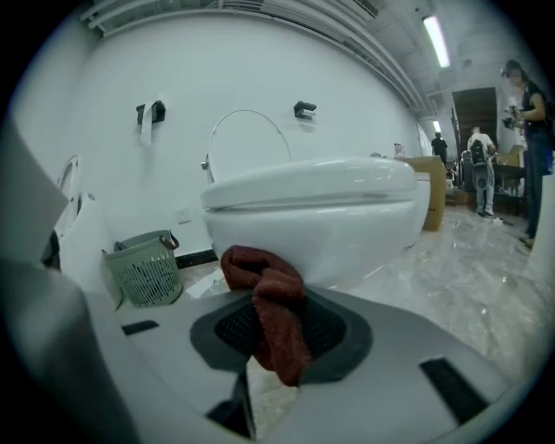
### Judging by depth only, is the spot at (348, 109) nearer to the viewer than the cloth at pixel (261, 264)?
No.

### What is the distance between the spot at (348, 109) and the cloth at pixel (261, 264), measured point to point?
Approximately 180.3 centimetres.

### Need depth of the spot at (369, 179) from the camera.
Approximately 8.2 centimetres.

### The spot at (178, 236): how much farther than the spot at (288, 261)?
Approximately 62.2 centimetres.

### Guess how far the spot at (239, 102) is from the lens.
Approximately 71.8 centimetres.

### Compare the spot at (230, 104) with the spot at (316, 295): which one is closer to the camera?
The spot at (316, 295).

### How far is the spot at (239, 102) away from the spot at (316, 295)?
Approximately 114.7 centimetres.

